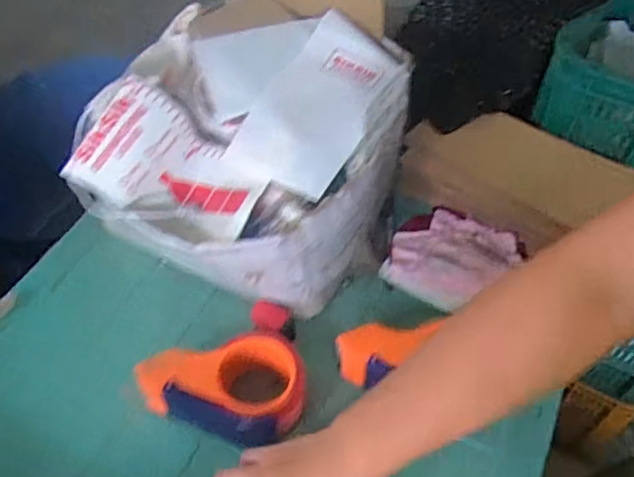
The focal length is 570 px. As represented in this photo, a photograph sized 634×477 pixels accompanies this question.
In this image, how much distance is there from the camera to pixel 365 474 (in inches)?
15.75

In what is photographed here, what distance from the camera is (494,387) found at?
380 mm

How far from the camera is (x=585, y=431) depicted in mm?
636

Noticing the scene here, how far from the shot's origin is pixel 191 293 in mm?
681

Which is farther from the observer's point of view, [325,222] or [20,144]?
[20,144]

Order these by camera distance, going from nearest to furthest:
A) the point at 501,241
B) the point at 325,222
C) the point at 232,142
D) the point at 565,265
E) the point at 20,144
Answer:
the point at 565,265
the point at 325,222
the point at 232,142
the point at 501,241
the point at 20,144

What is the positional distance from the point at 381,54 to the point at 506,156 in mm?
205

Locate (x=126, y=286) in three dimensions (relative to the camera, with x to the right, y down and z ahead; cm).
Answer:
(-23.2, 5.8, 69.5)

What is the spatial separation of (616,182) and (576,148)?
6.2 cm

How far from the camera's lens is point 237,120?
651mm

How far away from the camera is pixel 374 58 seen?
68.1 centimetres

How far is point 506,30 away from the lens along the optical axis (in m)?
0.81

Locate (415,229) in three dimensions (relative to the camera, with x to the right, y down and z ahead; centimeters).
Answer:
(12.6, -1.2, 73.1)

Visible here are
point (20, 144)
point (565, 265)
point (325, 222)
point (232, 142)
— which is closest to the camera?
point (565, 265)

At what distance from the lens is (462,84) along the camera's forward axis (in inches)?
32.30

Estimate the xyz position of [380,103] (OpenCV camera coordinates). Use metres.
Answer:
(0.067, -0.141, 0.600)

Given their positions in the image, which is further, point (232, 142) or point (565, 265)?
point (232, 142)

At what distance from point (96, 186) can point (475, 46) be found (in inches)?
21.66

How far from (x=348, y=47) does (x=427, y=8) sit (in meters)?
0.25

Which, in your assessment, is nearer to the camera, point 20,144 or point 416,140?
point 416,140

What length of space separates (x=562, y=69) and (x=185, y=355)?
53.8cm

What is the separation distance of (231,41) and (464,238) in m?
0.37

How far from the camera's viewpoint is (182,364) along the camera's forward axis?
566mm
